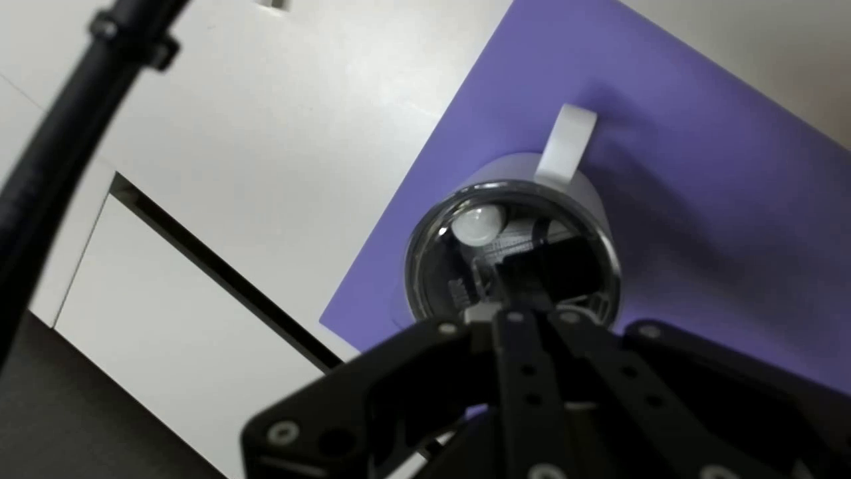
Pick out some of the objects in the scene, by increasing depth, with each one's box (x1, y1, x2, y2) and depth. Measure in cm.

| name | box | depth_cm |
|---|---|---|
| white mug | [453, 104, 611, 245] | 18.7 |
| purple mat | [321, 0, 851, 393] | 25.1 |

